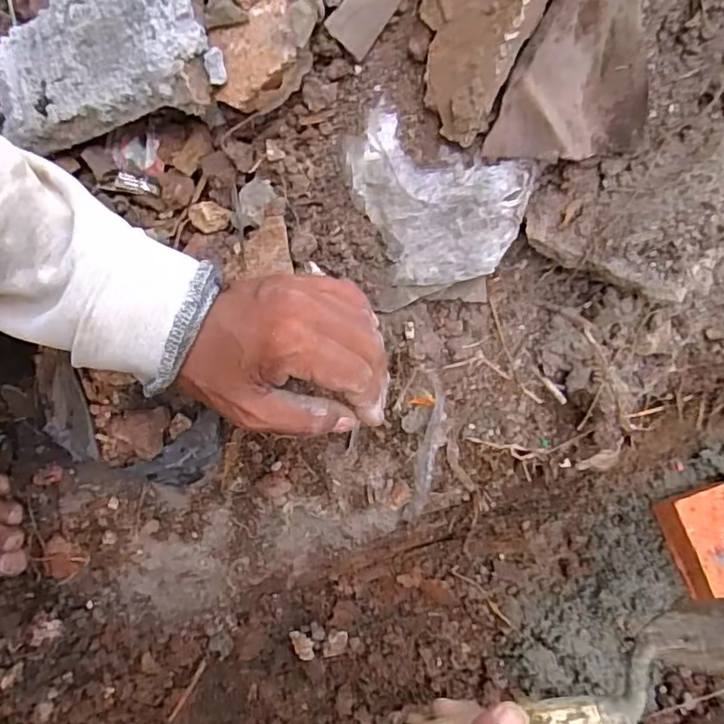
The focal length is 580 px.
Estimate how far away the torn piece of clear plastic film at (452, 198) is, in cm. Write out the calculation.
Edges: (383, 99), (383, 307)
True size ≈ 13.0 cm
Size in the image = 307 − 99 = 208 px
Distance = focal length × true size ÷ size in the image = 580 × 13.0 ÷ 208 = 36.2 cm
